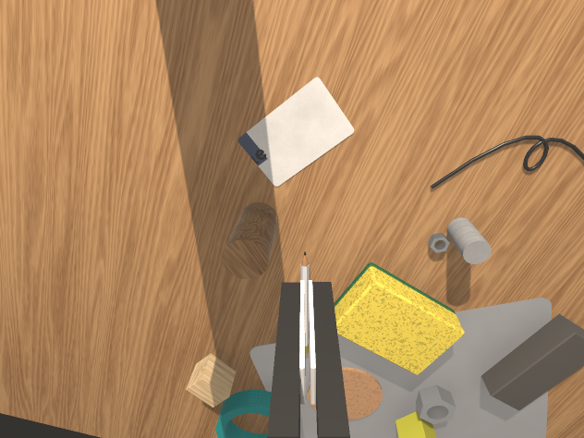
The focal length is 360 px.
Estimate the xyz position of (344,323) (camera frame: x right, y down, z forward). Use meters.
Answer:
(0.051, 0.102, 0.343)

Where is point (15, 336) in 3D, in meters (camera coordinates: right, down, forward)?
(-0.325, 0.139, 0.434)

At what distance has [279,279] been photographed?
369 mm

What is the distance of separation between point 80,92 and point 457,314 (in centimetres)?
41.2

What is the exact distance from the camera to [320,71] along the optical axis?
0.912 feet

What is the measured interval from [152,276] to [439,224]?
0.295m

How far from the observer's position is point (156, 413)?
48.0 cm

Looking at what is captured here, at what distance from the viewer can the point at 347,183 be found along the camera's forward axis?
317 mm

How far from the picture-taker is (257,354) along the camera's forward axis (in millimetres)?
417

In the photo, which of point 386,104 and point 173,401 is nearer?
point 386,104

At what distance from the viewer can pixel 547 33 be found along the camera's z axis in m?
0.253

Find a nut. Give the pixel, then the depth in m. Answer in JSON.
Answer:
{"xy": [439, 247], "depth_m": 0.333}

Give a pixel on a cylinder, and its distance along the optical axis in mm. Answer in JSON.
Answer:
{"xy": [251, 241], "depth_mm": 269}

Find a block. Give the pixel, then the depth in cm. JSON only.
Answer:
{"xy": [212, 381], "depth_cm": 39.8}

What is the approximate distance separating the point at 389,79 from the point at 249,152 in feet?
0.425

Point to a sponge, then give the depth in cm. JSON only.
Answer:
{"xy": [395, 320], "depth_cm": 33.7}

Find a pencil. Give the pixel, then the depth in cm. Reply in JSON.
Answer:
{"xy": [306, 276], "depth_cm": 35.4}

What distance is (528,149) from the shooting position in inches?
11.43

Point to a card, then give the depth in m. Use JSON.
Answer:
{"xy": [297, 132], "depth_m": 0.300}

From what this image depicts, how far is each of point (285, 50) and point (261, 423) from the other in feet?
1.479

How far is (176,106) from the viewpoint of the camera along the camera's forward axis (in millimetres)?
299
